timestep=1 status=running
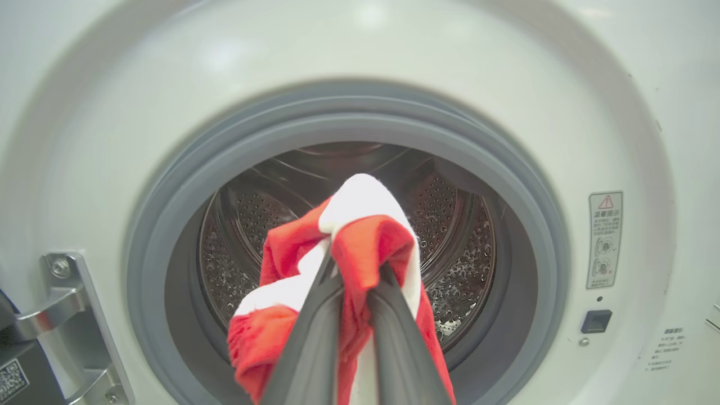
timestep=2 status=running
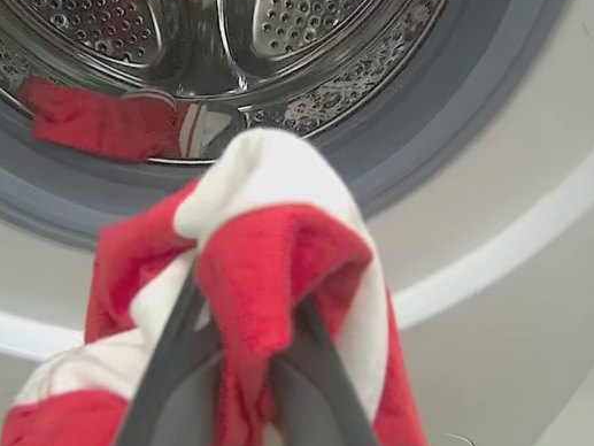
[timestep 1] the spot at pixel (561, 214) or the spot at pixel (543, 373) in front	spot at pixel (561, 214)
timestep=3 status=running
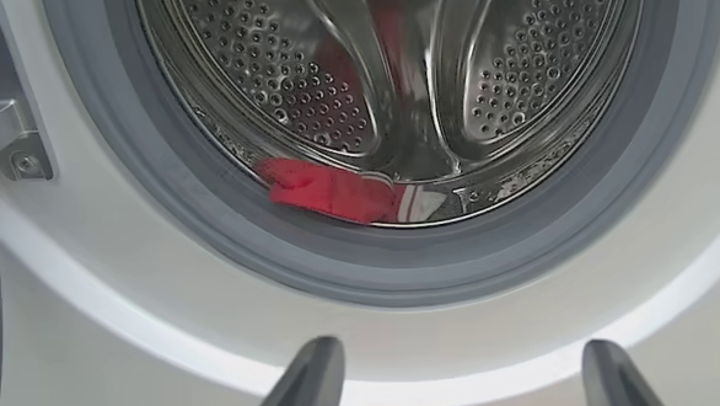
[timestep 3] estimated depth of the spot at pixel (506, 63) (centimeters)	59.6
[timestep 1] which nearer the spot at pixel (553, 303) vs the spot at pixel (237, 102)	spot at pixel (237, 102)
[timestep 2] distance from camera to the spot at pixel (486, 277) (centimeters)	31.7
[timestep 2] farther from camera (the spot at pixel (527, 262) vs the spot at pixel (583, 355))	spot at pixel (583, 355)
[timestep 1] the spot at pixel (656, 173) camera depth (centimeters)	15.6
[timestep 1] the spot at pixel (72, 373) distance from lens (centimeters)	17.3
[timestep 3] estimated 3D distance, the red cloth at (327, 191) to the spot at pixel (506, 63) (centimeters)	29.1
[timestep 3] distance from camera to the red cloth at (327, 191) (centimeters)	39.5
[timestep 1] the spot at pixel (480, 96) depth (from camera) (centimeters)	14.5
